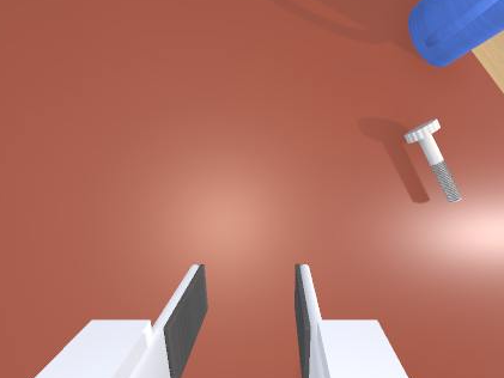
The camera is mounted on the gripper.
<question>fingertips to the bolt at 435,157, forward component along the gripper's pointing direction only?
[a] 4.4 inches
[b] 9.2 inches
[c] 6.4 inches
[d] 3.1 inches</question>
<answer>c</answer>
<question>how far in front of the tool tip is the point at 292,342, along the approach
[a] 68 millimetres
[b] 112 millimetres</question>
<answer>a</answer>
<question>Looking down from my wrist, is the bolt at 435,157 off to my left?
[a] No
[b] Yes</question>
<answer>a</answer>
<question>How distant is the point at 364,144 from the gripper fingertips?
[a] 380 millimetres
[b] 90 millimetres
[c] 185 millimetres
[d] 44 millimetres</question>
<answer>c</answer>
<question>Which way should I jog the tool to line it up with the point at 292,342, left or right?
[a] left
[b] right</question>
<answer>b</answer>
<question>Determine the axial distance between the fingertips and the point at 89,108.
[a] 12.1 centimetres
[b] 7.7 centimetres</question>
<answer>b</answer>
